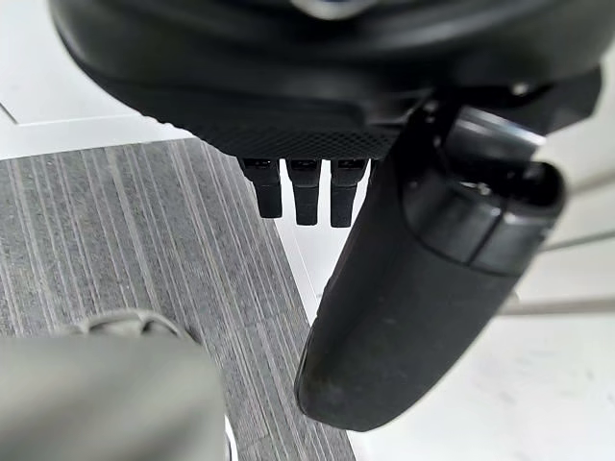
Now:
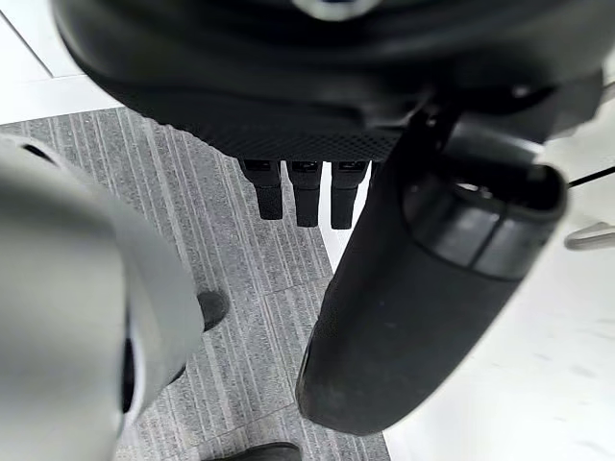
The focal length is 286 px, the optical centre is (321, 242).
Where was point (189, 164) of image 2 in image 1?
[158, 204]
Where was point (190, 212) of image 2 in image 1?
[159, 252]
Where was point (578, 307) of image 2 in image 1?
[497, 350]
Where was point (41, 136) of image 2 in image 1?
[0, 178]
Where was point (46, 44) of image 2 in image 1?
[13, 96]
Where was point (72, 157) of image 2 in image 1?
[33, 199]
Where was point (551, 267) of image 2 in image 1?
hidden
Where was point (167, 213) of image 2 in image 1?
[135, 254]
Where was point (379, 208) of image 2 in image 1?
on the gripper
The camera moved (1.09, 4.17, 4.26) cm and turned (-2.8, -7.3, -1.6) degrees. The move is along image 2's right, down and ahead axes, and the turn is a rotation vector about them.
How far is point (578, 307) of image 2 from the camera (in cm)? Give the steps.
Same point in image 1: (497, 350)
Lens distortion: small
Corrected for the turn = (497, 350) rotated by (2.8, 7.3, 1.6) degrees = (545, 349)
Shift in y = 349 − 307 = 42 px
Pixels from centre = 349 − 242 = 107 px
Depth = (focal length × move down − pixels from centre × move ahead) / shift = (286 × 4.17 − 107 × 4.26) / 42 = (1192.62 − 455.82) / 42 = 736.8 / 42 = 17.5 cm
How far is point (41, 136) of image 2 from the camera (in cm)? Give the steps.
Same point in image 1: (0, 178)
Lens distortion: too large to triangulate
Depth ≈ 53.1 cm
